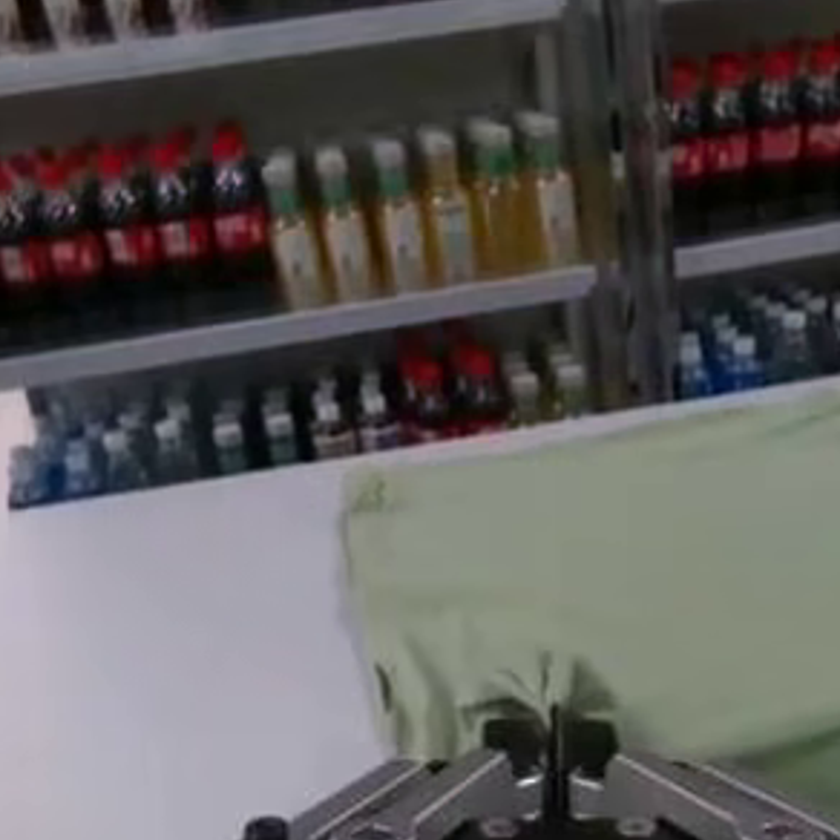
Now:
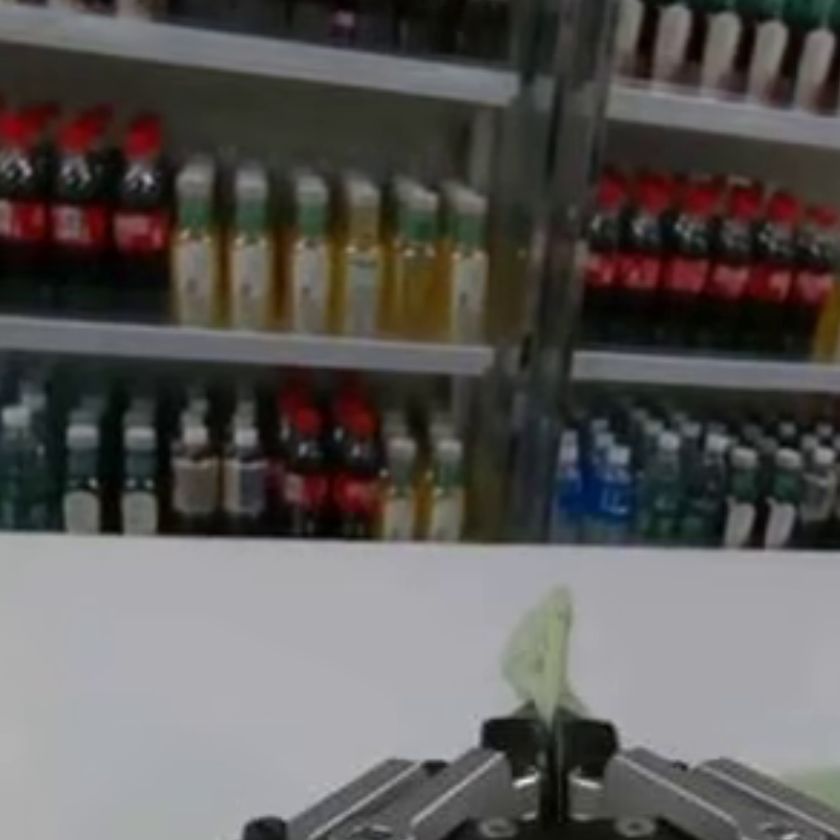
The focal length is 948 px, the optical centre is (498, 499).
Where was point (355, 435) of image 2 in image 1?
[477, 381]
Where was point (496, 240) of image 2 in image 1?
[576, 157]
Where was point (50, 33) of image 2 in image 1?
[124, 65]
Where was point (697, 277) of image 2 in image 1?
[791, 143]
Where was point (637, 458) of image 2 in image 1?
[763, 345]
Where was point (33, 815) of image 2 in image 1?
[202, 696]
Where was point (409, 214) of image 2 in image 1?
[486, 152]
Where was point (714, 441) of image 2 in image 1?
out of view
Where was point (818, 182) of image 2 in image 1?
out of view
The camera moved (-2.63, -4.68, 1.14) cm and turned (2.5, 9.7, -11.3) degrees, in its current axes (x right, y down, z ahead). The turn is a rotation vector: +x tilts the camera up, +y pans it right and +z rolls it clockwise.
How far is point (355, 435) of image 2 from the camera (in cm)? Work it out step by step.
Match in image 1: (477, 381)
Lens distortion: small
Corrected for the turn = (477, 381) rotated by (-2.5, -9.7, 11.3) degrees = (336, 403)
Disparity in y = 403 − 435 = -32 px
Pixels from centre = 403 − 499 = -96 px
Depth = (focal length × move down − pixels from centre × move ahead) ÷ disparity = (948 × (-4.68) − (-96) × 1.14) ÷ (-32) = (-4436.64 − (-109.44)) ÷ (-32) = -4327.2 ÷ (-32) = 135.2 cm
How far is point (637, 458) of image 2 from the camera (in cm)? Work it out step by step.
Match in image 1: (763, 345)
Lens distortion: small
Corrected for the turn = (763, 345) rotated by (-2.5, -9.7, 11.3) degrees = (616, 429)
Disparity in y = 429 − 458 = -29 px
Pixels from centre = 429 − 499 = -70 px
Depth = (focal length × move down − pixels from centre × move ahead) ÷ disparity = (948 × (-4.68) − (-70) × 1.14) ÷ (-29) = (-4436.64 − (-79.8)) ÷ (-29) = -4356.84 ÷ (-29) = 150.2 cm
